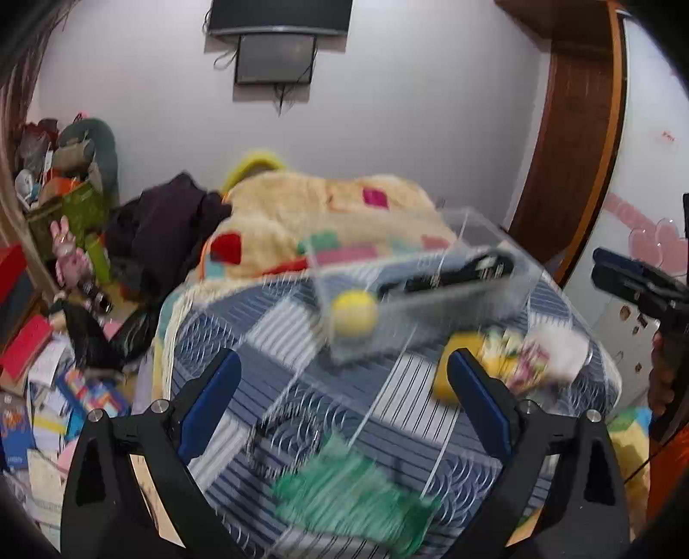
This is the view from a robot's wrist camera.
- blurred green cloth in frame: Yes.
